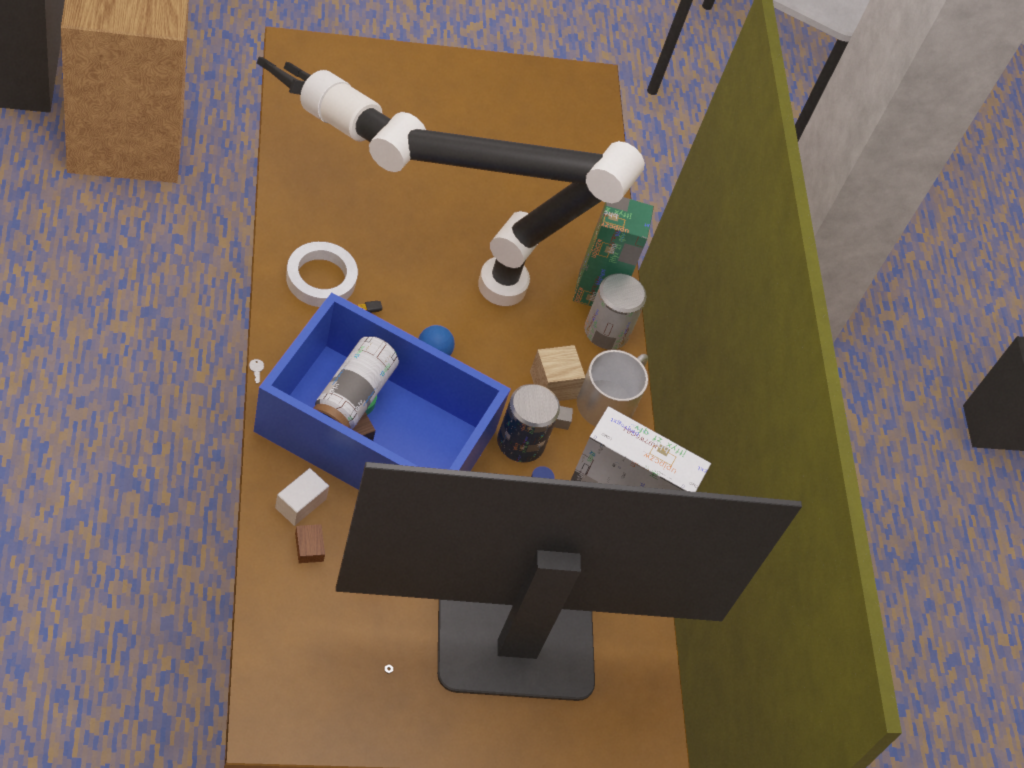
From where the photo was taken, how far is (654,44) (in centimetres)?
437.9

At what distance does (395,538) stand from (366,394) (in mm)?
363

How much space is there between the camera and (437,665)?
2.28m

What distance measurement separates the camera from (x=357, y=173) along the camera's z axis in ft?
8.95

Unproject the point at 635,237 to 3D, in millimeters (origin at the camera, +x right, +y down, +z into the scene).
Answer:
(186, -221, 2516)

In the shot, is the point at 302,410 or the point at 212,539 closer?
the point at 302,410

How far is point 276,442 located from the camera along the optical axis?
2418mm

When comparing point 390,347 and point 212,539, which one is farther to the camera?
point 212,539

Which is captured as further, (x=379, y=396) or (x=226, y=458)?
(x=226, y=458)

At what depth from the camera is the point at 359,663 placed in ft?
7.42

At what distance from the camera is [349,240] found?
265.0 centimetres

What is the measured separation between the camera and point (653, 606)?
2.23 m

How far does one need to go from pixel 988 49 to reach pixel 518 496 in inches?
62.23

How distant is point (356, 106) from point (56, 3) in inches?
66.16

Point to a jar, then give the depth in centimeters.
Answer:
[357, 381], 236.9 centimeters

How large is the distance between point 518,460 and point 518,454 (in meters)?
0.02

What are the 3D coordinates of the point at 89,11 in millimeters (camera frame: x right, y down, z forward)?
(-871, -767, 3434)

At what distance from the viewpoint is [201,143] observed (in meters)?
3.90
